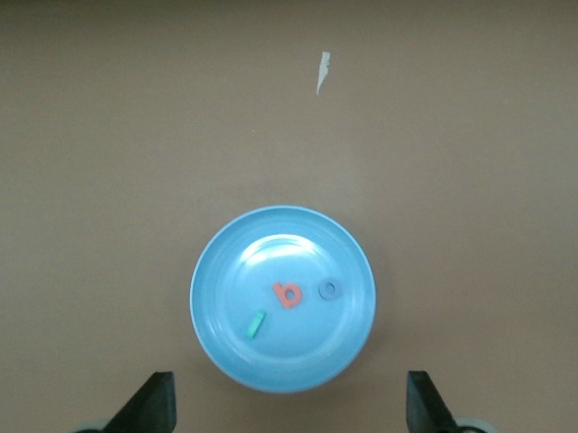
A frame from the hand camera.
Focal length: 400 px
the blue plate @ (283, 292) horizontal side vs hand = left
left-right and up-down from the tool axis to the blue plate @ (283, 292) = left 2.7 cm, down 3.0 cm
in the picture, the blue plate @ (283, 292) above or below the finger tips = above
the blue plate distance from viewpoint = 43.8 cm
